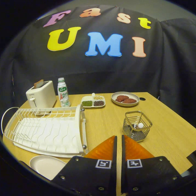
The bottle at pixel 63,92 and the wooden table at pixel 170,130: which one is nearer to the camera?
The wooden table.

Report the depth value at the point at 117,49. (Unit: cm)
39.5 centimetres.

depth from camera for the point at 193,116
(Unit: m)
0.264 metres.

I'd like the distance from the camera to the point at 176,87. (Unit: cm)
36.7 centimetres.

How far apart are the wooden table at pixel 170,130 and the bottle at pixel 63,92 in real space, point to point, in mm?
325 millimetres.

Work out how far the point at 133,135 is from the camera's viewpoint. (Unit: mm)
149 millimetres.

